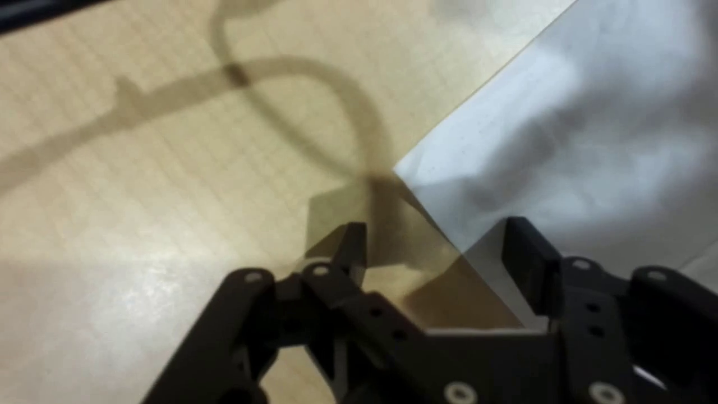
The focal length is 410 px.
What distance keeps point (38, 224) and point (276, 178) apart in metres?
0.09

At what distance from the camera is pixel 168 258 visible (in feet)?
0.54

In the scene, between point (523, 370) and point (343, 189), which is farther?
point (343, 189)

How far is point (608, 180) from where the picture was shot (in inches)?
6.73

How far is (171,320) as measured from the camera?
0.549 ft

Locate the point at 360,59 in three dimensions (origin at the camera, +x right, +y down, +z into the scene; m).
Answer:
(0.000, -0.056, 0.161)

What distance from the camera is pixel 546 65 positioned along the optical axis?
0.17 metres

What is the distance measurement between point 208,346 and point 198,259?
8.1 centimetres

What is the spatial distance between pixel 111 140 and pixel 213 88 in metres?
0.04

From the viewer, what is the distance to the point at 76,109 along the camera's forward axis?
0.15 m

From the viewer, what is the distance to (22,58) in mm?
152

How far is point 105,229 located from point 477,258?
15.0 centimetres

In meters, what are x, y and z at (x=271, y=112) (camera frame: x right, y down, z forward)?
(-0.035, -0.036, 0.160)

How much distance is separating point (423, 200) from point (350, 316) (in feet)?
0.27

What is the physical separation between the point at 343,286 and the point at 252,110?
0.08m

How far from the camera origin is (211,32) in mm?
155

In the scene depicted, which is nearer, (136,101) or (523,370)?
(523,370)

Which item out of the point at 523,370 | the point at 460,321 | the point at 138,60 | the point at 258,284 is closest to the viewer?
the point at 523,370

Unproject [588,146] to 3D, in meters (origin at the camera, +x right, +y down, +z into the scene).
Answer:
(0.094, -0.024, 0.169)

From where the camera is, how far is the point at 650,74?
16.7 cm

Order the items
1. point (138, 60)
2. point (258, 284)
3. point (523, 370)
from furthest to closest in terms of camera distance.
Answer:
point (138, 60) → point (258, 284) → point (523, 370)

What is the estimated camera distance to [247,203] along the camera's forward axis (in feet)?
0.54

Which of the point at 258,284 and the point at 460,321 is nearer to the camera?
the point at 258,284
